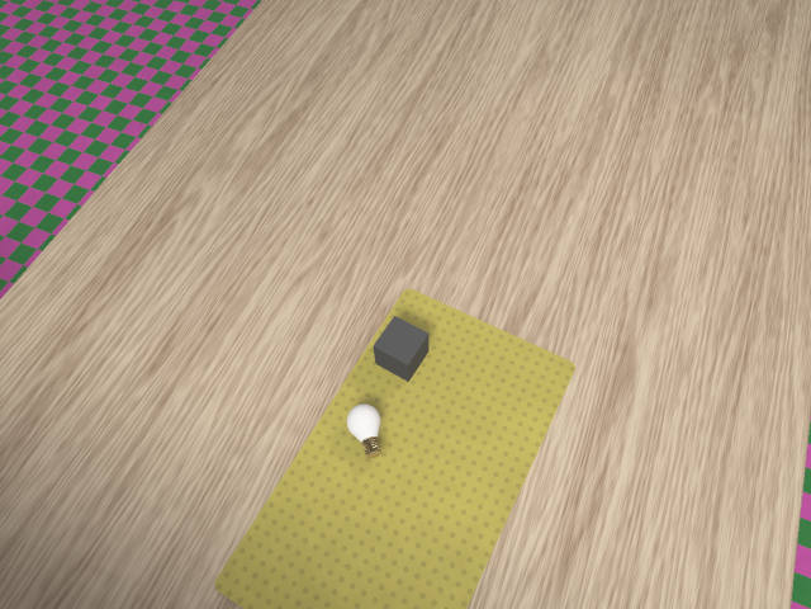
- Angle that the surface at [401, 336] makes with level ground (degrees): 0
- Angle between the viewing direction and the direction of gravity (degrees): 31
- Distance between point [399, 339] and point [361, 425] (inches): 3.9
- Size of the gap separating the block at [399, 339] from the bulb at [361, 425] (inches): 1.9
